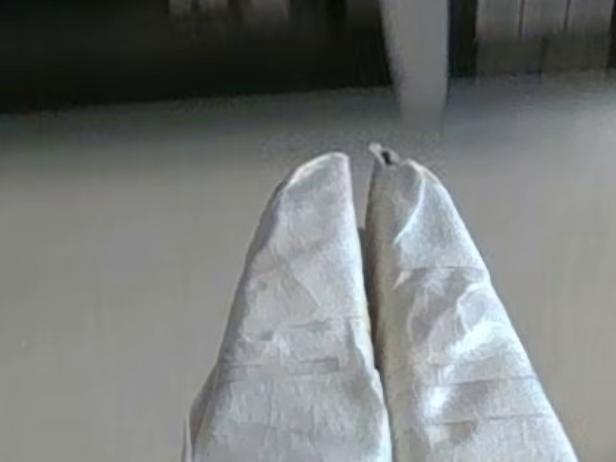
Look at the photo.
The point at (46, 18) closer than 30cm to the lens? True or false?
false
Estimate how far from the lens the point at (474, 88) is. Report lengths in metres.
Looks like 0.503m.
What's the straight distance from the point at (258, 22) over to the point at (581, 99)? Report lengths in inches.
Roughly 6.7in.
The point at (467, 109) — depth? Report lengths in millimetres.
I'd estimate 491mm.
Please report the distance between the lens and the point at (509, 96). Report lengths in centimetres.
49.7cm or so.
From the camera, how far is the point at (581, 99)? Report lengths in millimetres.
It's about 491mm away.
